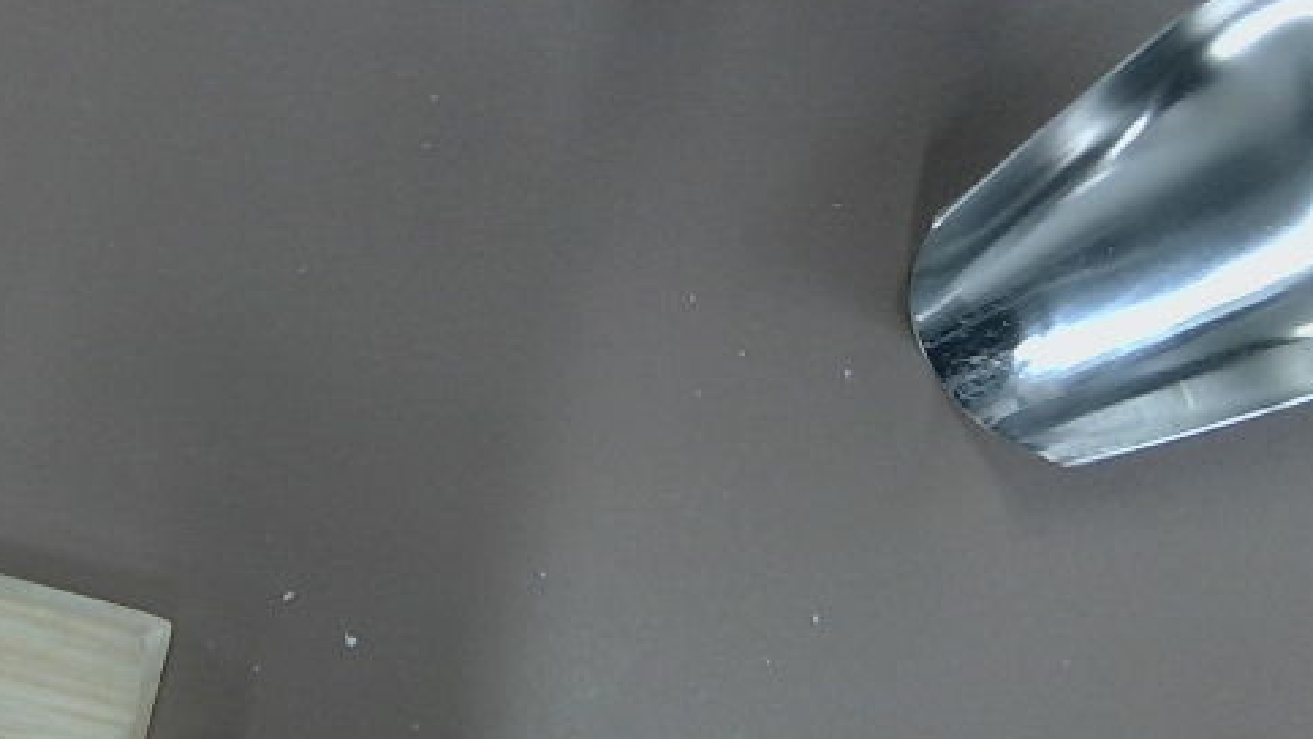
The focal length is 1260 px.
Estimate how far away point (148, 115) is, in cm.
31.8
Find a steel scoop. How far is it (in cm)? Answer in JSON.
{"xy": [1224, 199], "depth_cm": 29.6}
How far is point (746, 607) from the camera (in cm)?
32.0
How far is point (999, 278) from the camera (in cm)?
30.5
